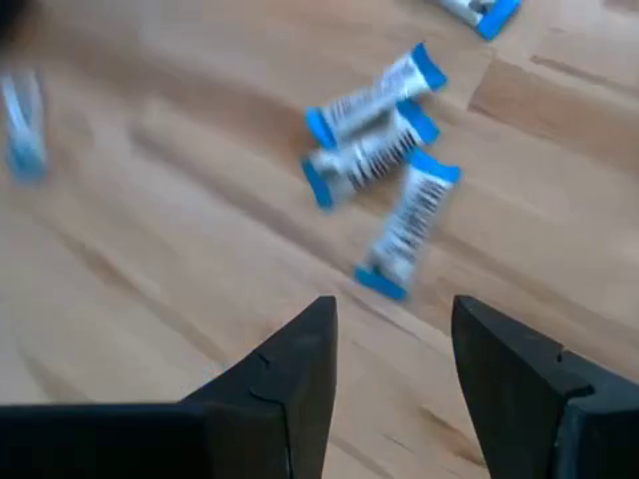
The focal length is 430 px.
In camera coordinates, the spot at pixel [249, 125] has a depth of 337 millimeters.
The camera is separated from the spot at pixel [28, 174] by 423 millimeters.
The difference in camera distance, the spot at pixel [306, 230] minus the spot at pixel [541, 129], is 50 millimeters.
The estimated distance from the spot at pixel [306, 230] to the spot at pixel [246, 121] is 103 millimeters.
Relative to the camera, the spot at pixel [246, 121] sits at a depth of 338 millimeters.
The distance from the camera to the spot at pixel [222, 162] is 340 millimeters.
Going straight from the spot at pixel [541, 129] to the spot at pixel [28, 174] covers 439 millimeters.
